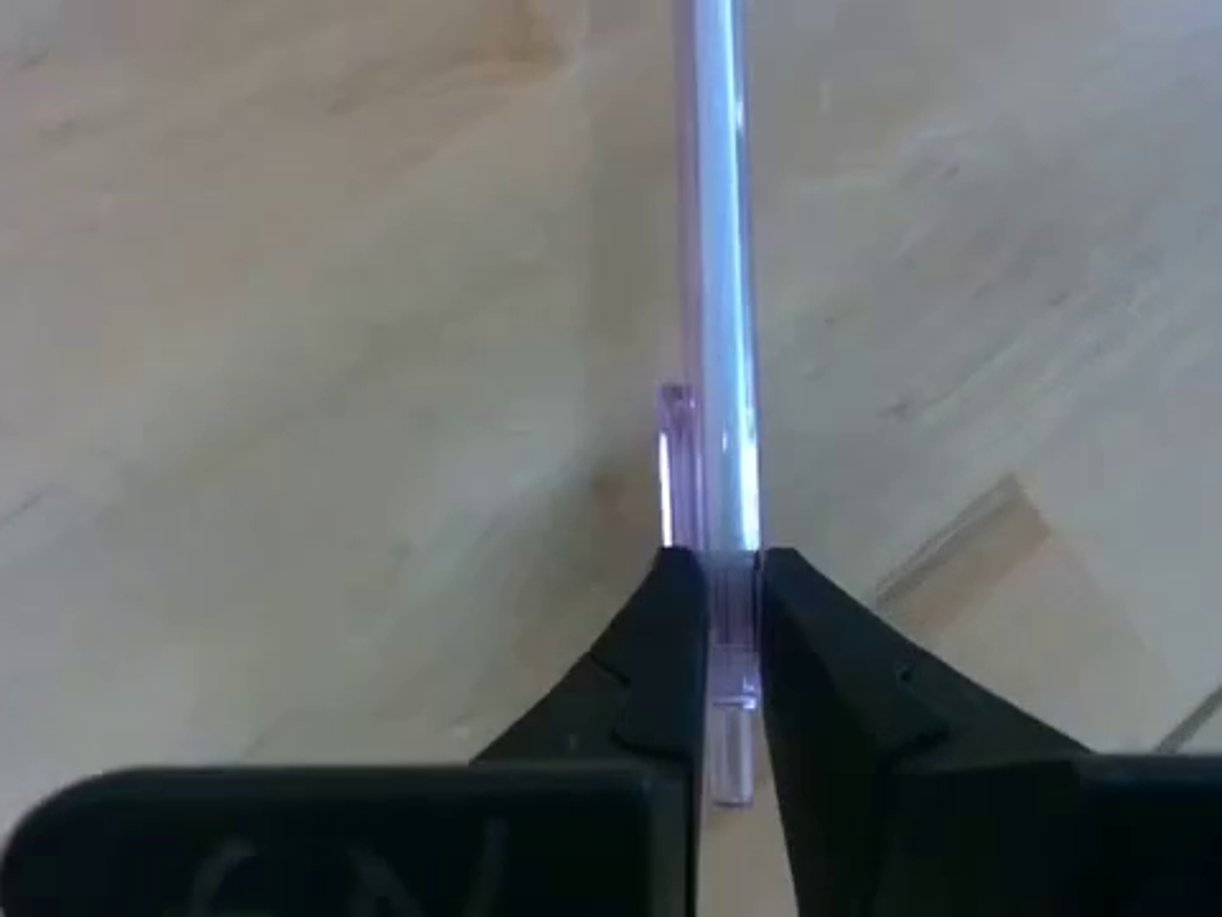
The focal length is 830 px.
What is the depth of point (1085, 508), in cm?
10.9
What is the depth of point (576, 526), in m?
0.103
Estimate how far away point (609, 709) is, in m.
0.065
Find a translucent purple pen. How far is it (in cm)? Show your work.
Pixel: (709, 403)
Opposite edges: (661, 404), (758, 401)
Apparent size = √((758 - 661)² + (404 - 401)²) = 97 px
Real size ≈ 1.2 cm
Depth = focal length × real size / apparent size = 830 × 1.2 / 97 = 10.3 cm
